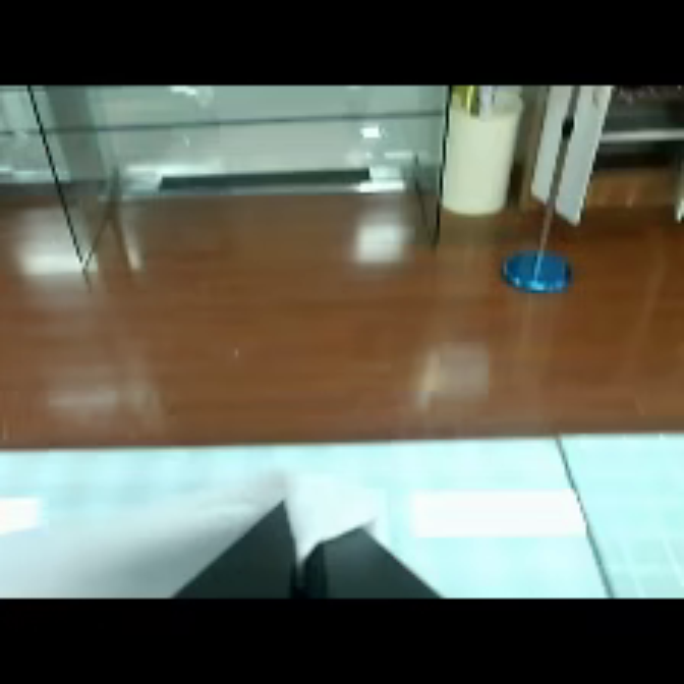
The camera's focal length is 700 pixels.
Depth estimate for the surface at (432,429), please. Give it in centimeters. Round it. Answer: approx. 90 cm
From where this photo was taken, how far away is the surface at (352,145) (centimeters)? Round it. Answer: approx. 141 cm
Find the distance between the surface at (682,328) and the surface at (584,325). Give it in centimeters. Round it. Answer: approx. 14 cm
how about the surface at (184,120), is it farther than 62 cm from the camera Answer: yes
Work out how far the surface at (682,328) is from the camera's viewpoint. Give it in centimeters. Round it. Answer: approx. 103 cm
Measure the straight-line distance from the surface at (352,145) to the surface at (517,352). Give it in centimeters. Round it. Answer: approx. 63 cm
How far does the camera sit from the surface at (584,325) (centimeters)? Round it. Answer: approx. 104 cm
